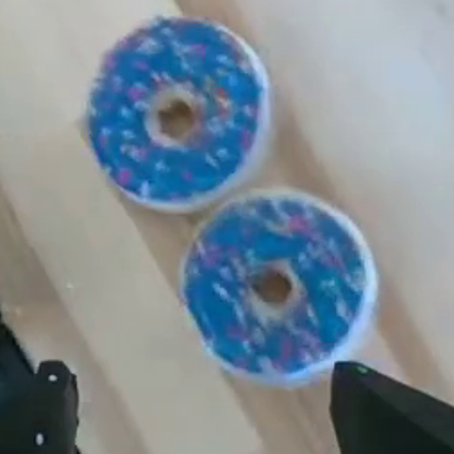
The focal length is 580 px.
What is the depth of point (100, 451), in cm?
18.2
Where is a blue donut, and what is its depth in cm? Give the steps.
Position in the image: (181, 58)
Edges: (178, 18), (178, 210)
Size in the image = 210 − 18 = 192 px
True size ≈ 4.8 cm
Depth = focal length × true size ÷ size in the image = 580 × 4.8 ÷ 192 = 14.5 cm
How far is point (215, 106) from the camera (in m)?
0.144
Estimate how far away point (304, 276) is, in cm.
14.2
